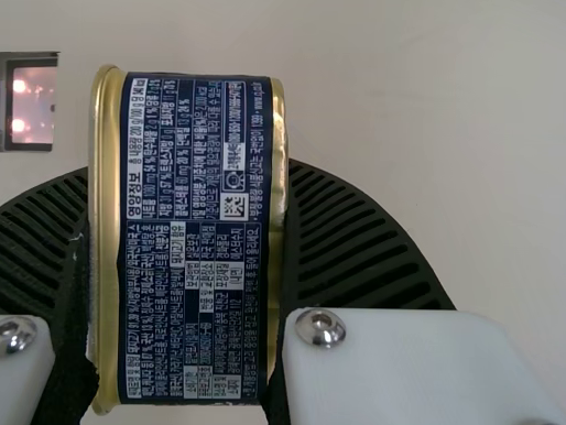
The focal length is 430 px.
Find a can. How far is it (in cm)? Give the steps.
Location: (194, 242)
Edges: (188, 74), (188, 404)
Span in the image = 404 - 74 = 330 px
Real span ~ 8.4 cm
Depth = focal length * real span / span in the image = 430 * 8.4 / 330 = 10.9 cm
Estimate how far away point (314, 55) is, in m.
0.243
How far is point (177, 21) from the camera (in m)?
0.260
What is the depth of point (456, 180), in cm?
22.5
